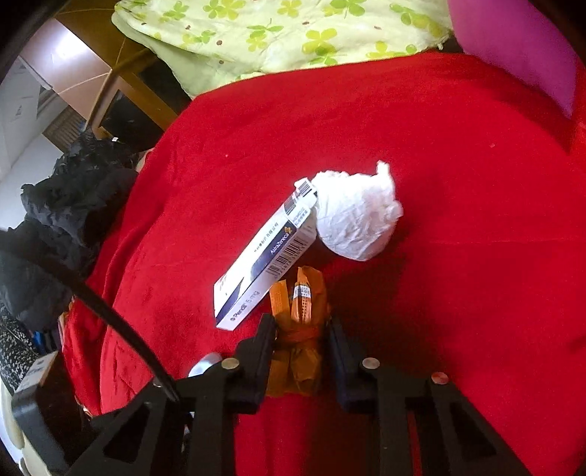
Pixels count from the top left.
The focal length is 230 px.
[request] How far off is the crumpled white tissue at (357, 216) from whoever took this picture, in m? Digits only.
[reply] 0.114
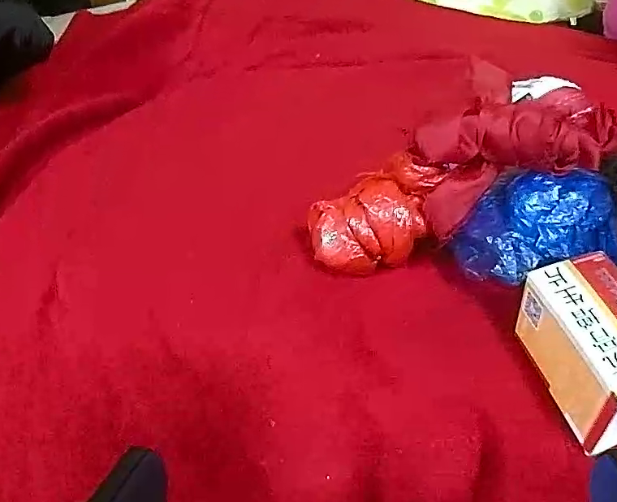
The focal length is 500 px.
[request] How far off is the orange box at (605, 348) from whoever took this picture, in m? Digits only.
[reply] 0.177
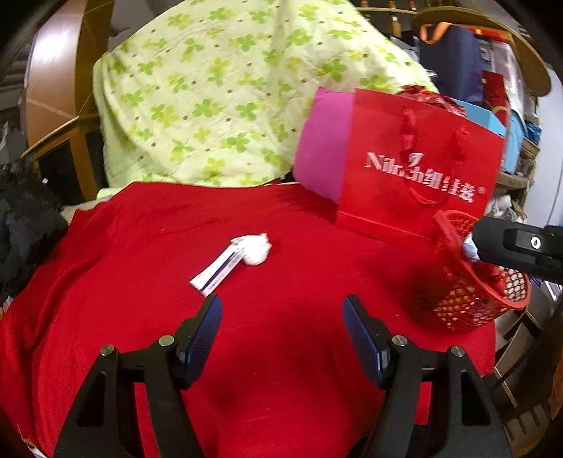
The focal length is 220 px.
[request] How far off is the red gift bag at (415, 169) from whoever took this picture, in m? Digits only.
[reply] 0.366
